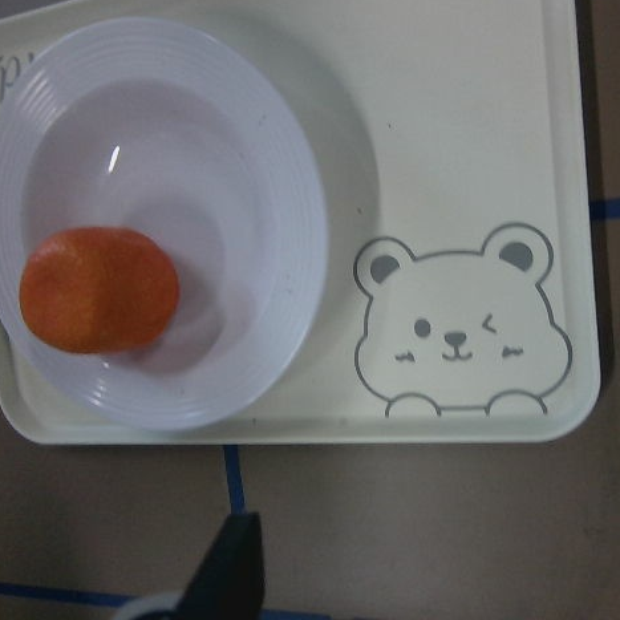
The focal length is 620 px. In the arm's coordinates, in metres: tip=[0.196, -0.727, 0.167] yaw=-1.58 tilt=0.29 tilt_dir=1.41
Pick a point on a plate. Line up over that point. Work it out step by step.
Plate: at (138, 125)
Going straight down, the gripper lands at: (516, 390)
Offset right in the image ≈ -0.203 m
Offset up in the image ≈ 0.147 m
Image right, in the arm's axes = (cos(yaw), sin(yaw)) = (cos(-1.58), sin(-1.58)) = (-0.009, -1.000)
Image up, in the arm's axes = (-sin(yaw), cos(yaw)) = (1.000, -0.009)
Move = offset right · image right + offset up · image up = -0.203 · (-0.009, -1.000) + 0.147 · (1.000, -0.009) = (0.149, 0.202) m
Goal = tip + move = (0.196, -0.727) + (0.149, 0.202) = (0.345, -0.525) m
Length of the move = √(0.149² + 0.202²) = 0.251 m
Already lined up (within 0.02 m)? 0.251 ≥ 0.02, so no
